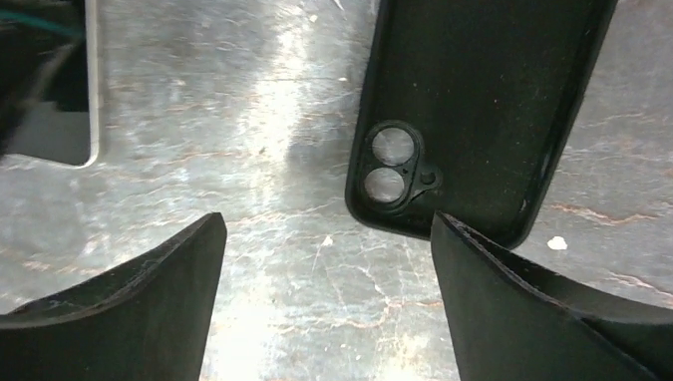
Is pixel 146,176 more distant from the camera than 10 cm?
Yep.
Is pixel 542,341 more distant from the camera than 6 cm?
Yep.
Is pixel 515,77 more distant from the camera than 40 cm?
Nope.
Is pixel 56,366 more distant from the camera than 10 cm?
Nope.
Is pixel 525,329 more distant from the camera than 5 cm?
Yep.
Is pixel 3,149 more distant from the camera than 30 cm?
Nope.
